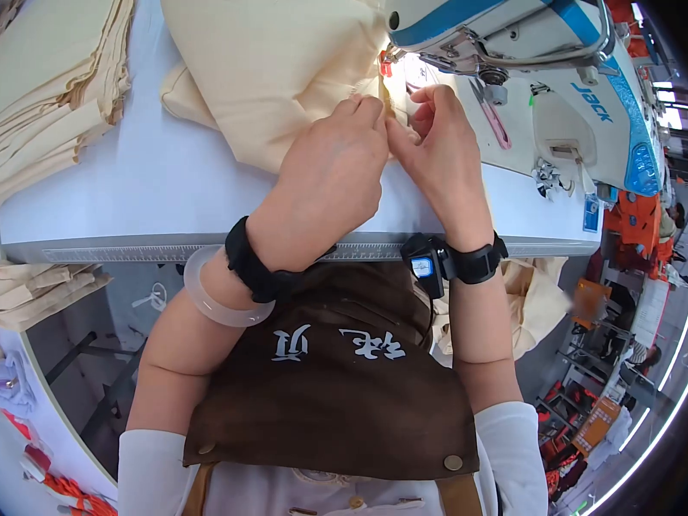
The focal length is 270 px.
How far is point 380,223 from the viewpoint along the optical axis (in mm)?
270

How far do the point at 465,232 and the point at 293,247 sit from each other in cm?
14.3

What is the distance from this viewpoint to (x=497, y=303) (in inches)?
9.78

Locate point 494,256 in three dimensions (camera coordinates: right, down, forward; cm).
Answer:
(13.7, 0.0, 21.2)

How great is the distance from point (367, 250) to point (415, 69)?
21.1 cm

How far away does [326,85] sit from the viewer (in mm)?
204

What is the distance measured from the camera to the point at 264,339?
27.2cm

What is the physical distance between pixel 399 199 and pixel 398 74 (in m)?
0.14

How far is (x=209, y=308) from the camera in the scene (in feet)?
0.56

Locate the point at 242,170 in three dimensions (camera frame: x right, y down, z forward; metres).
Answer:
(-0.083, -0.073, 0.201)

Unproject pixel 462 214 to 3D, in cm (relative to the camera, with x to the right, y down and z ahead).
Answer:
(9.9, -3.5, 20.3)

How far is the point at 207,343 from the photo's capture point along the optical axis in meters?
0.19

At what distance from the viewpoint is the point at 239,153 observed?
6.82 inches

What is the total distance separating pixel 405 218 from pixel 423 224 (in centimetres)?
2.4

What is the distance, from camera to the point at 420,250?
9.04 inches

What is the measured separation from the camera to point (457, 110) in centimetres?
19.0
